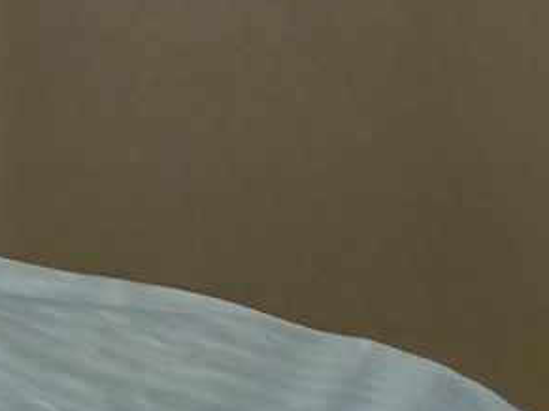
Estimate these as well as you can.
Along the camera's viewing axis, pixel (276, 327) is 21.1 cm out.
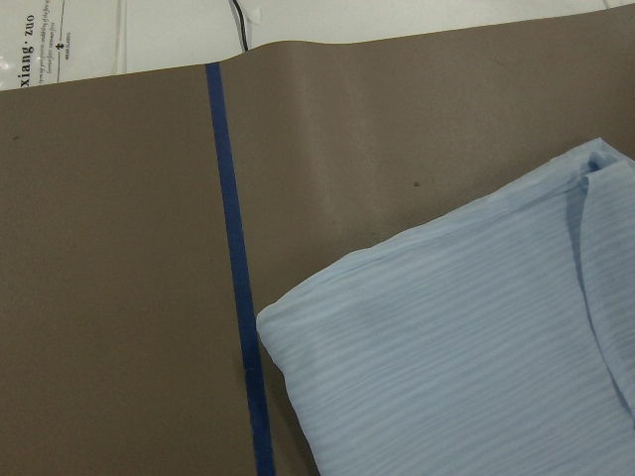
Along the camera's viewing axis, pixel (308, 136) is 31.1 cm out.
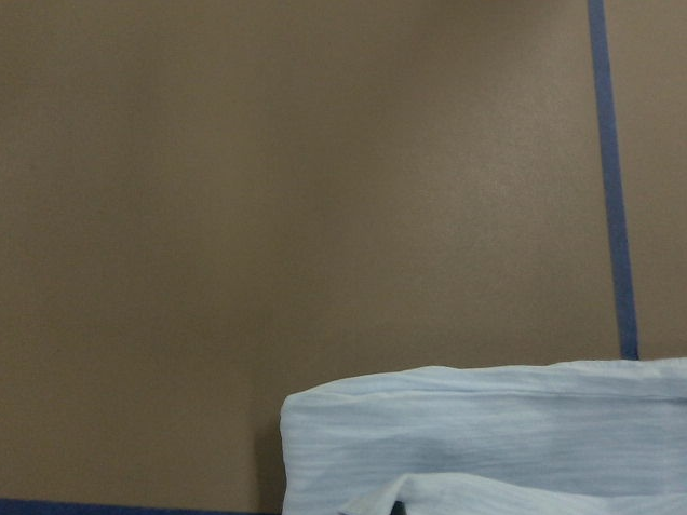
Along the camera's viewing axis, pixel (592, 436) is 22.1 cm out.
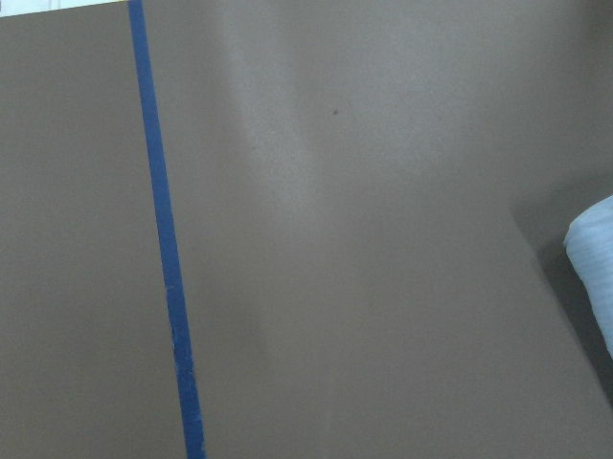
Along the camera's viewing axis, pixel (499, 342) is 26.2 cm out.
